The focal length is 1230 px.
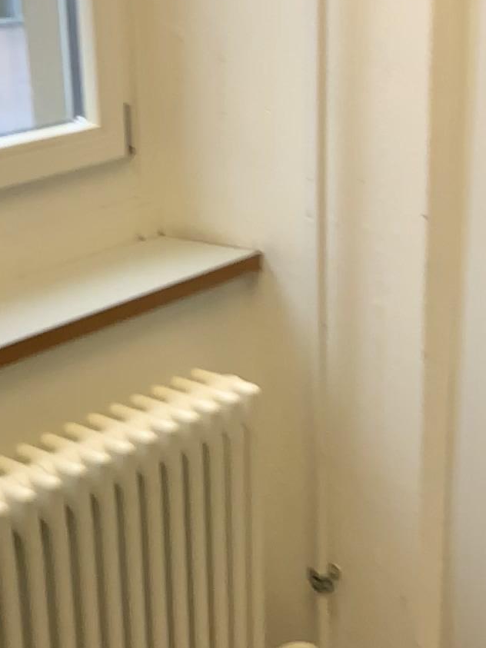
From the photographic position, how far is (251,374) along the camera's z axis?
208 centimetres

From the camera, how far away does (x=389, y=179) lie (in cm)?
187

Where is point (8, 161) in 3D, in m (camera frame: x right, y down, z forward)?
(-0.37, -0.26, 1.92)

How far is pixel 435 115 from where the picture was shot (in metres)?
1.80

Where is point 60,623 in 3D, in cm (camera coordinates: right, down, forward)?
(-25, 41, 168)

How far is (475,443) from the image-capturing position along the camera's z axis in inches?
76.0

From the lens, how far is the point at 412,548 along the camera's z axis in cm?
205

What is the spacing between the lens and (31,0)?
215 centimetres

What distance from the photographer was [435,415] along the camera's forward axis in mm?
1959

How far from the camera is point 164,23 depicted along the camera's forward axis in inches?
80.0

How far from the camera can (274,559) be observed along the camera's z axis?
2189 millimetres
